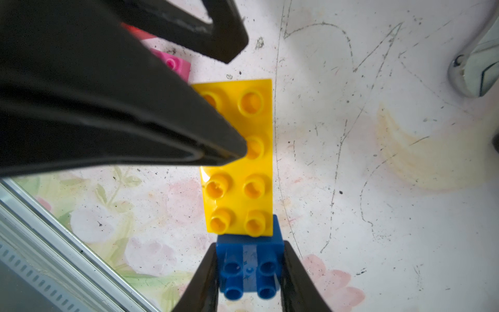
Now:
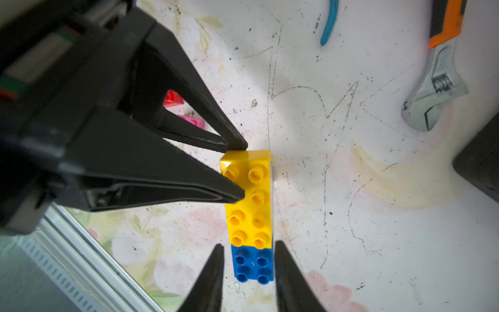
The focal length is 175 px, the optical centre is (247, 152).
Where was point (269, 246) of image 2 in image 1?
moved
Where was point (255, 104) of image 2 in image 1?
[261, 45]
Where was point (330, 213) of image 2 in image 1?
[340, 192]
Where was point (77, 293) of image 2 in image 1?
[30, 272]
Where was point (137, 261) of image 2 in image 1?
[103, 239]
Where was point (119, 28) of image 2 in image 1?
moved
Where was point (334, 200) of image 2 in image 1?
[347, 177]
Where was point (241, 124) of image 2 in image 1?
[240, 72]
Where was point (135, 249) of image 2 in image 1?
[100, 224]
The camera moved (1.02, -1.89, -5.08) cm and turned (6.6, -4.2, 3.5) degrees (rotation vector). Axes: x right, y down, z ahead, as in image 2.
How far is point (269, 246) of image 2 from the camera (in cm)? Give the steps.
Same point in image 1: it moved, so can't triangulate
Depth by eye ≈ 12.3 cm
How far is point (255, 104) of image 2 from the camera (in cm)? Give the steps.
Same point in image 1: (261, 45)
Lens distortion: small, but non-square pixels can throw off triangulation
Depth by eye ≈ 22.6 cm
